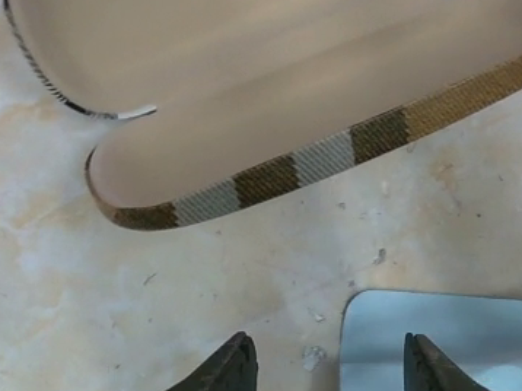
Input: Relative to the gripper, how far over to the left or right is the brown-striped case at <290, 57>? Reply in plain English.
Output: Seen from the wrist camera, the brown-striped case at <290, 57> is offset from the fingertips by 0.015m left.
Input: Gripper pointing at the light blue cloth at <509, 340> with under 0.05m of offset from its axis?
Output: No
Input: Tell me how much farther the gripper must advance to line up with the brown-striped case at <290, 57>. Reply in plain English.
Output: Only counting the approach direction, the brown-striped case at <290, 57> is forward of the fingertip plane by 0.104m.
